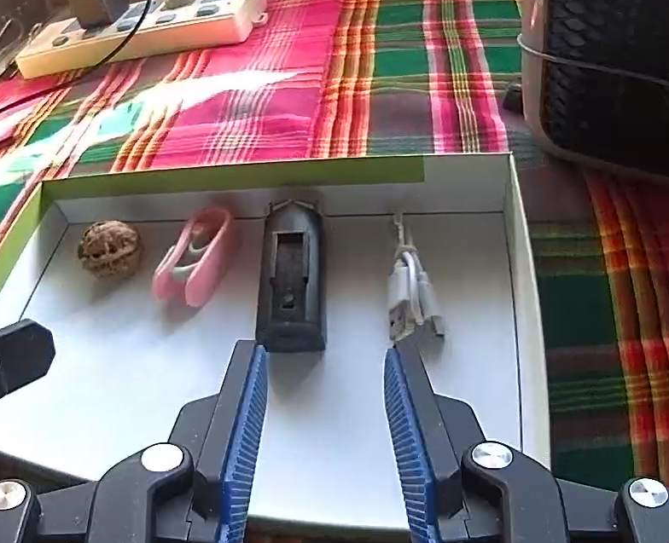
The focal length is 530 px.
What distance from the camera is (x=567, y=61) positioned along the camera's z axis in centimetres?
19.2

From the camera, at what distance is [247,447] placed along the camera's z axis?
0.094 meters

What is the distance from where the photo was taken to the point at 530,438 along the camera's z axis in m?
0.164

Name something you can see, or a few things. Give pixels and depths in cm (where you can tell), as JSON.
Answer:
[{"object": "box", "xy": [520, 268]}, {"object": "grey heater", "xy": [649, 46], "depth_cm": 16.9}, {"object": "cable", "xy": [410, 293]}]

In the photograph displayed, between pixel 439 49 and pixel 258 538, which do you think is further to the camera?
pixel 439 49

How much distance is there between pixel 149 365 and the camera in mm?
212

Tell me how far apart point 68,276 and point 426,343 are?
0.184 m

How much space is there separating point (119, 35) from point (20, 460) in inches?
14.45

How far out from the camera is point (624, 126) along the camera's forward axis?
200 mm

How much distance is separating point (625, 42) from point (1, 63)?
626 millimetres

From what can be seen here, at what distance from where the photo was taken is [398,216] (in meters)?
0.223

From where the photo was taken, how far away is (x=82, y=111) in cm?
36.5

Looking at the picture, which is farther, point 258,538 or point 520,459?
point 258,538

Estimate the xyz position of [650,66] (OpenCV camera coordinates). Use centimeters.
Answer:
(13.1, -8.0, 17.5)

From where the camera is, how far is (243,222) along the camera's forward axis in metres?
0.251

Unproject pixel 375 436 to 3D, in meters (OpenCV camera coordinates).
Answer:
(0.015, 0.059, 0.180)

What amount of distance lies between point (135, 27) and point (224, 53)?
9.0 cm

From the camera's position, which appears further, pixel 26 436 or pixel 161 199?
pixel 161 199
